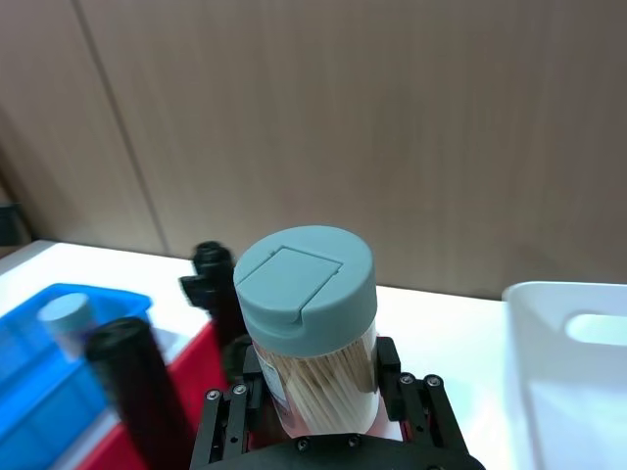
deeper object, the point at (434,33) vs the point at (456,336): point at (456,336)
nearer the camera, the point at (61,71) or the point at (602,42): point at (602,42)
the point at (469,364) observed depth (mm): 396
the point at (253,198) z-depth (mm): 549
measured distance the point at (61,71) to the point at (456,336) (mm): 668
the point at (55,71) depth value (mm): 584
